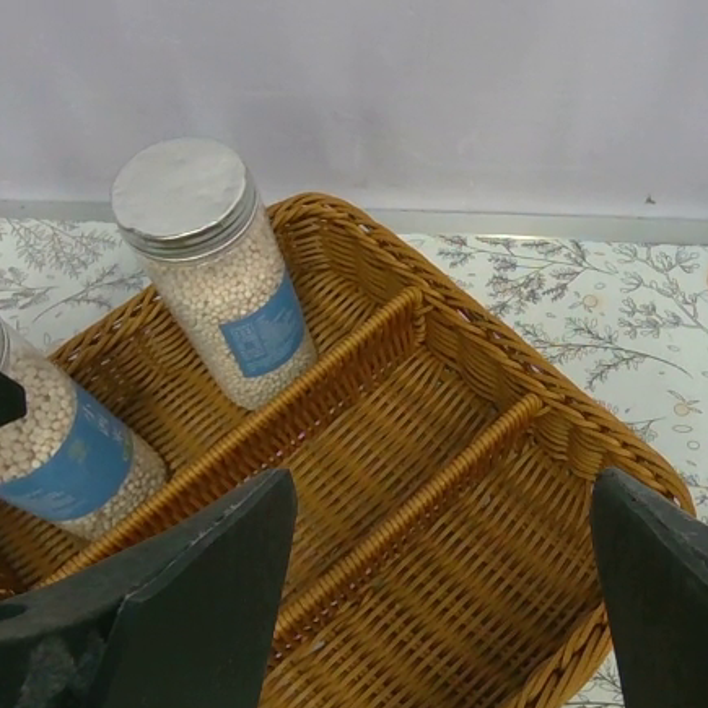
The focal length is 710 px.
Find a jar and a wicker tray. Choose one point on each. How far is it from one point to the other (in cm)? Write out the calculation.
Jar: at (184, 196), depth ≈ 28.1 cm
Wicker tray: at (414, 570), depth ≈ 36.2 cm
Difference across the image ≈ 19.1 cm
Depth difference = 36.2 - 28.1 = 8.1 cm
Distance = sqrt(difference across the image^2 + depth difference^2) = sqrt(19.1^2 + 8.1^2) = 20.7 cm
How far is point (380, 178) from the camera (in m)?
0.48
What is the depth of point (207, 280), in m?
0.30
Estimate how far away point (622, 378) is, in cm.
42.1
